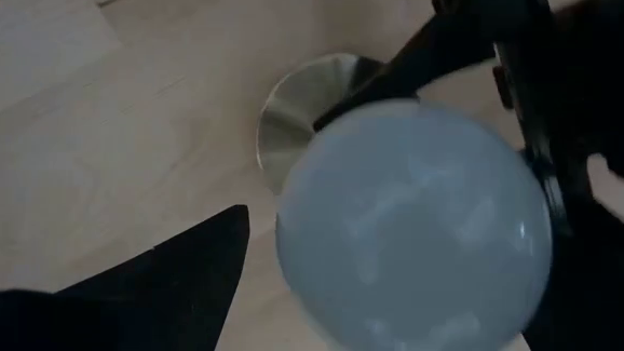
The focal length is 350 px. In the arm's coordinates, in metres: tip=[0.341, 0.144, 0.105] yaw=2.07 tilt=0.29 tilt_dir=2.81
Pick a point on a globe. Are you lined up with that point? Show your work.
Globe: pixel (412, 231)
Going straight down, the gripper lands at: (362, 218)
Error right in the image ≈ -0.002 m
Error up in the image ≈ 0.010 m (as if seen from straight overhead; perspective puts the point's pixel below the landing spot)
Image right, in the arm's axes = (cos(yaw), sin(yaw)) = (cos(2.07), sin(2.07)) = (-0.479, 0.878)
Image up, in the arm's axes = (-sin(yaw), cos(yaw)) = (-0.878, -0.479)
Move = error right × image right + error up × image up = -0.002 × (-0.479, 0.878) + 0.010 × (-0.878, -0.479) = (-0.008, -0.007) m
Target = tip + move = (0.341, 0.144) + (-0.008, -0.007) = (0.333, 0.137) m
Distance to move = √((-0.008)² + (-0.007)²) = 0.011 m
Lined up (within 0.02 m)? 0.011 < 0.02, so yes
